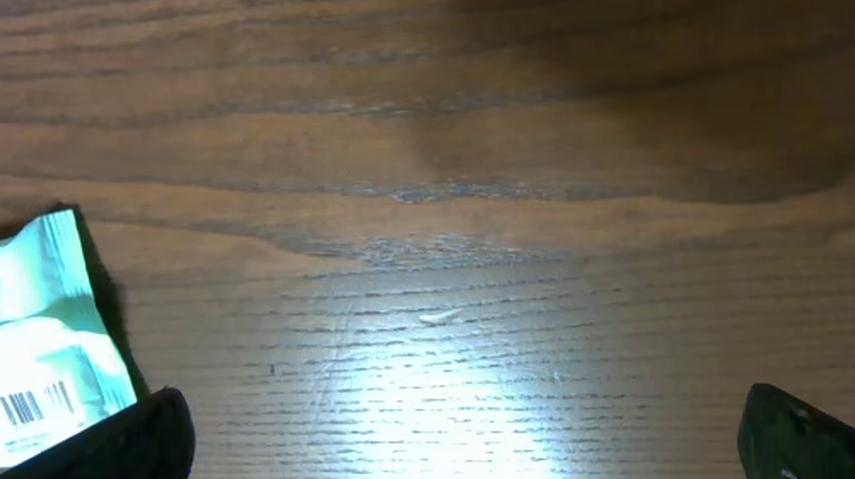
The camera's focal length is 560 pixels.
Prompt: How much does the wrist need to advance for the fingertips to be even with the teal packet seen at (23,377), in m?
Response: Approx. 0.073m

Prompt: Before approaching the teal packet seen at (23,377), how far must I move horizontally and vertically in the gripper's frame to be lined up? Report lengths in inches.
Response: 5.7in left, then 1.9in down

